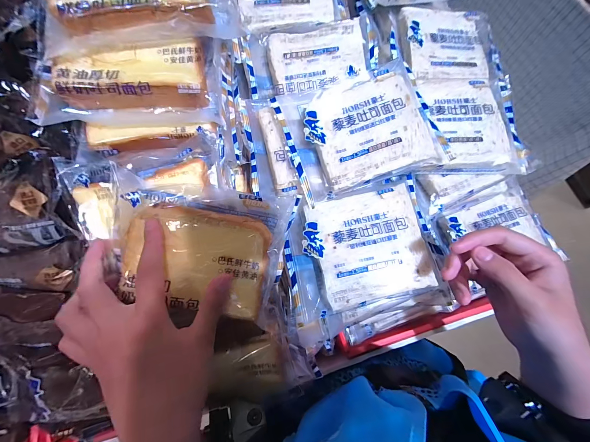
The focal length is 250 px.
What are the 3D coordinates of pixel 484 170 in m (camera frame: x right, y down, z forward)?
(0.195, -0.052, 0.260)

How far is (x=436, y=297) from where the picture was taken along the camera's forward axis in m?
0.276

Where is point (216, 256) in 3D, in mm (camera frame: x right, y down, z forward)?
(-62, 28, 200)

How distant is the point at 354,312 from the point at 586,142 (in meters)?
1.373

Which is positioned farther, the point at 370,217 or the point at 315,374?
the point at 315,374

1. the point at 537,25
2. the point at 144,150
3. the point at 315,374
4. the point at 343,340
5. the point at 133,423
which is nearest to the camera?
the point at 133,423

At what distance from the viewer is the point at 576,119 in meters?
0.990

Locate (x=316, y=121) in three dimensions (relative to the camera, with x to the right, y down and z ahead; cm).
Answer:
(2.0, -9.5, 24.2)

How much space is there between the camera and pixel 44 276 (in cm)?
22.8

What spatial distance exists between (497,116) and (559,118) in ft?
3.931

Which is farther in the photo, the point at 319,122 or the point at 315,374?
the point at 315,374

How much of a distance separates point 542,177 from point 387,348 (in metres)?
1.303

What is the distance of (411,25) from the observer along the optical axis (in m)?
0.296

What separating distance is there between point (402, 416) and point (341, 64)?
0.332 metres

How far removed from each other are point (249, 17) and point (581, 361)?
42.1 centimetres

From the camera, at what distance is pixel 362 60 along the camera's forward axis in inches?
11.01

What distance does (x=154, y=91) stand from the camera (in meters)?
0.211

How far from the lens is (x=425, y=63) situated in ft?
0.958

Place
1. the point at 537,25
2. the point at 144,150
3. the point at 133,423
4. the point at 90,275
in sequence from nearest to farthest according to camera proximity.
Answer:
the point at 133,423 < the point at 90,275 < the point at 144,150 < the point at 537,25

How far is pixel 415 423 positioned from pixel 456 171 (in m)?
0.226

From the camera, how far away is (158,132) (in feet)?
0.756

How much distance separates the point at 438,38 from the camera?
11.86 inches

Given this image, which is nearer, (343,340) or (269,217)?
(269,217)
